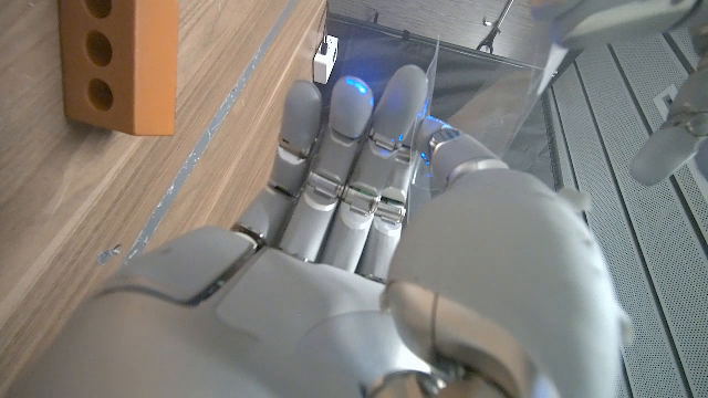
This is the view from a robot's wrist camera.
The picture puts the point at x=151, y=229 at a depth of 29 cm.
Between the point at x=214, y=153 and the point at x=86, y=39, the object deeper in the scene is the point at x=214, y=153.
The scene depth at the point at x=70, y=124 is 19 cm.
